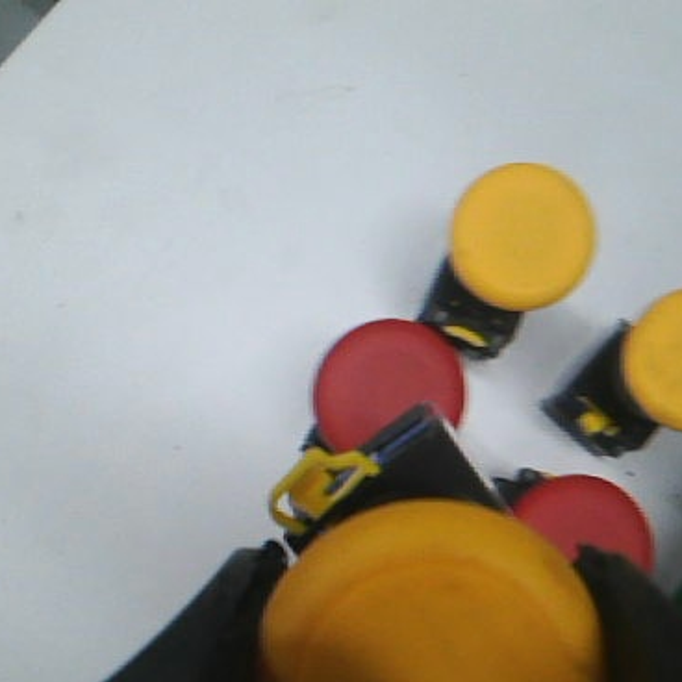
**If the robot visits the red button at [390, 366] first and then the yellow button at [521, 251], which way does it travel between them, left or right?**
right

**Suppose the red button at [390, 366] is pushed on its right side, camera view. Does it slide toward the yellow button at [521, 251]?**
no

